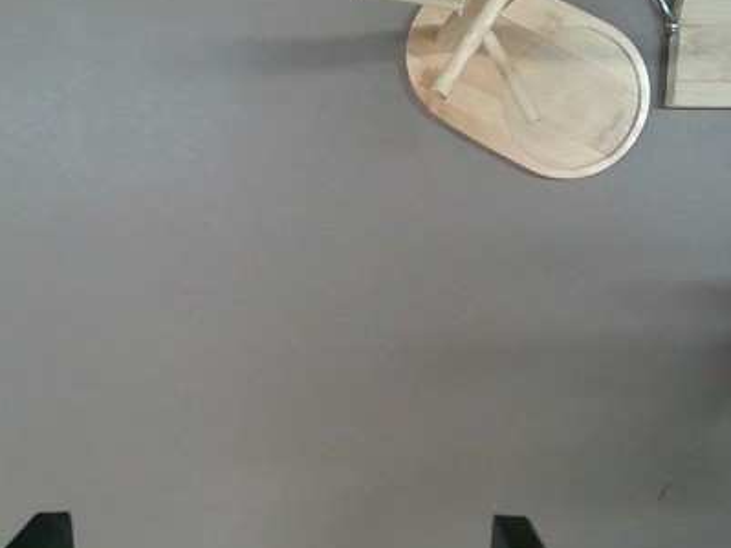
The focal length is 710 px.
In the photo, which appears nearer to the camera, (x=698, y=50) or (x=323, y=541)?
(x=698, y=50)

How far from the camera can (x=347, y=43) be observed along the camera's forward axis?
2.024ft

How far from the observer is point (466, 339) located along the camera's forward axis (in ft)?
2.168

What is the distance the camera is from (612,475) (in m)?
0.687

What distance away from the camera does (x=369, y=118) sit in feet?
2.057

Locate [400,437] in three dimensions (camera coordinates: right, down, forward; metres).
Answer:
(0.032, 0.154, 0.671)

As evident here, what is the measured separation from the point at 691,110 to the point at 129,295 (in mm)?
529

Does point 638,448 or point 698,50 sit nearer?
point 698,50

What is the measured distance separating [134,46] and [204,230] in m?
0.169

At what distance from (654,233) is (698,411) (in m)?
0.177

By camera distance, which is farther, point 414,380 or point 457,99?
point 414,380

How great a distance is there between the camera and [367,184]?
25.01 inches

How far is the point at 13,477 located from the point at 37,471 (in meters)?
0.024

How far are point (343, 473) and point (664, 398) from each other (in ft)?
1.018

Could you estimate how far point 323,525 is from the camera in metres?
0.680

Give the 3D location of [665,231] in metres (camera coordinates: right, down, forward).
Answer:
(0.270, -0.038, 0.656)

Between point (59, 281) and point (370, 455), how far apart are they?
13.04 inches

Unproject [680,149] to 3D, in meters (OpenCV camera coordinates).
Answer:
(0.279, -0.110, 0.646)

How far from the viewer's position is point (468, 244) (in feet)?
2.126

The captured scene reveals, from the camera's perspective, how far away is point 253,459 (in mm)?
666

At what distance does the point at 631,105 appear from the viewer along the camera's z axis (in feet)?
2.063
